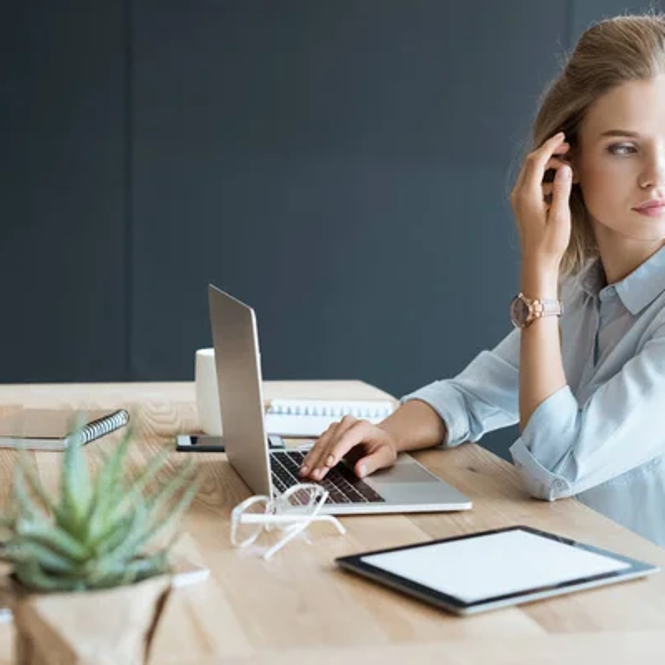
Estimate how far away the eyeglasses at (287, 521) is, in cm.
146.5
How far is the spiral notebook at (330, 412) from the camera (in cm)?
220.9
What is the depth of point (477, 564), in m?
1.288
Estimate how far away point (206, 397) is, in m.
2.039
